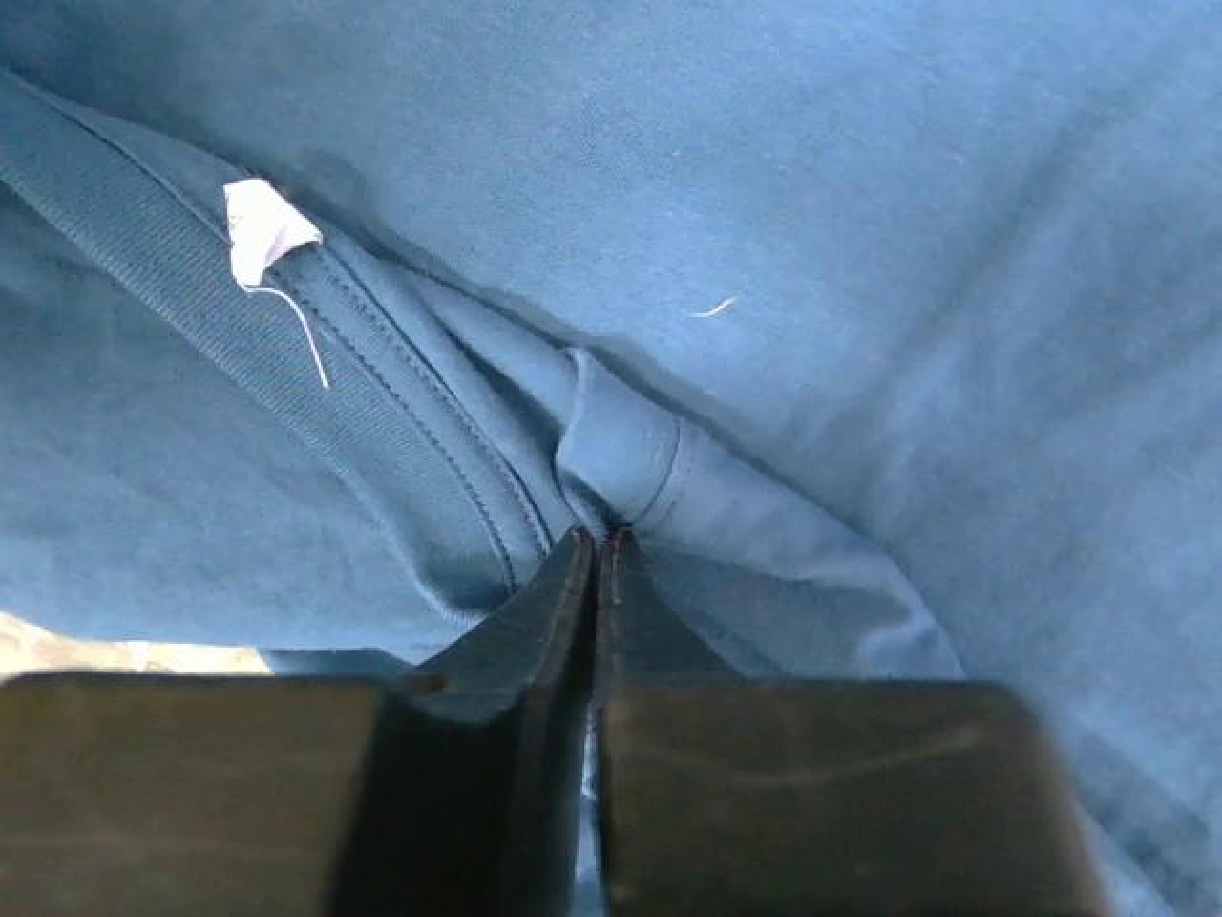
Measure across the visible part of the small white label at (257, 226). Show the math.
Physical size: about 1.3 cm
Edges: (227, 185), (278, 256)
Size in the image = sqrt((278 - 227)^2 + (256 - 185)^2) = 87 px
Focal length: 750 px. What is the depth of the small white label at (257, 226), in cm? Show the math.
Depth = focal length * physical size / size in the image = 750 * 1.3 / 87 = 11.2 cm
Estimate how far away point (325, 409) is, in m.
0.131
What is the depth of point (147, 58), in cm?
12.4
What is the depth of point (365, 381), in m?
0.130
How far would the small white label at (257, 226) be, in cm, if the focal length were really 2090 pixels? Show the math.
Depth = focal length * physical size / size in the image = 2090 * 1.3 / 87 = 31.2 cm
